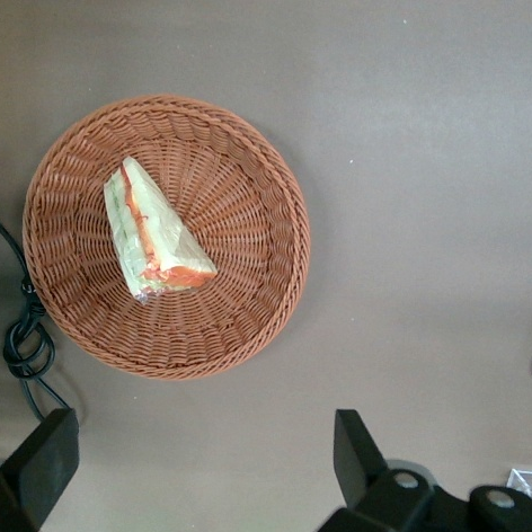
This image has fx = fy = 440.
Measured along the approach axis, the fingertips are short of the sandwich by 24 cm.
The remaining forward travel before the fingers are even with the basket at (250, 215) is 32 cm.
To be in line with the basket, the fingertips should slide 2 cm right.
With respect to the fingers, the sandwich is located on the left.
